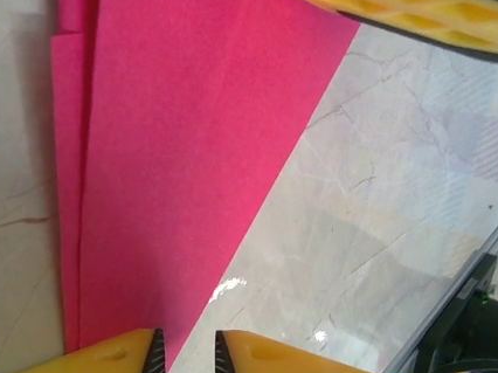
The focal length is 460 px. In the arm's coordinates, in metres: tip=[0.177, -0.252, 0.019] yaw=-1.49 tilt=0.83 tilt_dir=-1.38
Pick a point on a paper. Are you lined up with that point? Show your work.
Paper: pixel (215, 66)
Where the gripper would land if lowered vertically: (164, 338)
Gap right in the picture ≈ 0.012 m
Gap up in the picture ≈ 0.055 m
Picture right, in the arm's axes = (cos(yaw), sin(yaw)) = (cos(-1.49), sin(-1.49)) = (0.081, -0.997)
Picture up, in the arm's axes = (-sin(yaw), cos(yaw)) = (0.997, 0.081)
Move = gap right × picture right + gap up × picture up = 0.012 × (0.081, -0.997) + 0.055 × (0.997, 0.081) = (0.056, -0.008) m
Goal = tip + move = (0.177, -0.252) + (0.056, -0.008) = (0.233, -0.260) m
Length of the move = √(0.056² + (-0.008)²) = 0.057 m
Lined up (within 0.02 m)? 0.057 ≥ 0.02, so no
